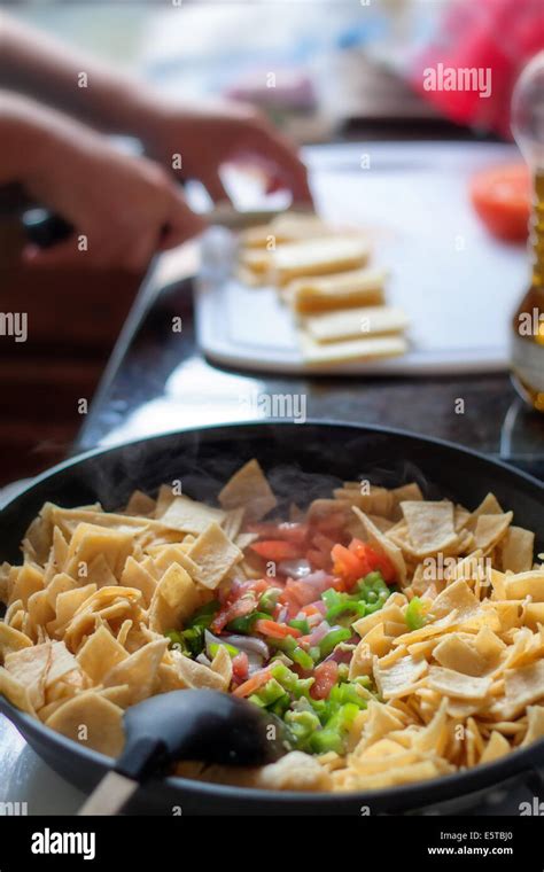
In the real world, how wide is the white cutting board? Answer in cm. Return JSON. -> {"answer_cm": 25.6}
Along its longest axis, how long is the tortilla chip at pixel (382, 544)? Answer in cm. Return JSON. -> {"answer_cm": 4.9}
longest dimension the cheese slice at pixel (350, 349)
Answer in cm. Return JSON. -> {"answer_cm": 7.2}
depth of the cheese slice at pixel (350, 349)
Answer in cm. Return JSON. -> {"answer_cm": 117.4}
